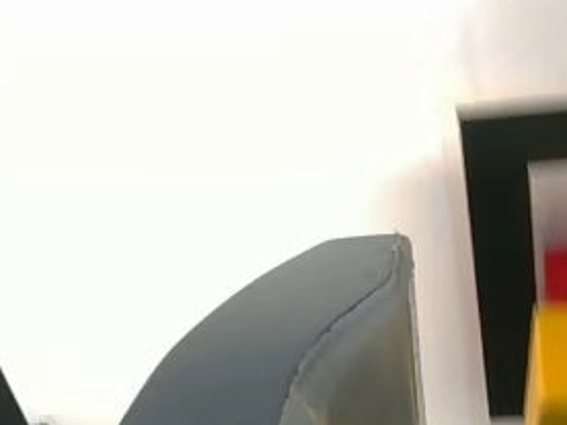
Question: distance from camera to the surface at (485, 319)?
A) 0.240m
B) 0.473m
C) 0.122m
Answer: A)

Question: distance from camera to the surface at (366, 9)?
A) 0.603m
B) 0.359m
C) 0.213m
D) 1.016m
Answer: C)

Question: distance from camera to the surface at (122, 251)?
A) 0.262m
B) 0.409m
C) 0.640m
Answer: A)

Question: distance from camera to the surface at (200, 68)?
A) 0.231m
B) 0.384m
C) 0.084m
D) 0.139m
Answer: A)

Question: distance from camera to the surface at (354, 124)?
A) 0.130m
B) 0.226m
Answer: B)

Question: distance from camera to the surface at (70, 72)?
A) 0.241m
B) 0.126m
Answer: A)

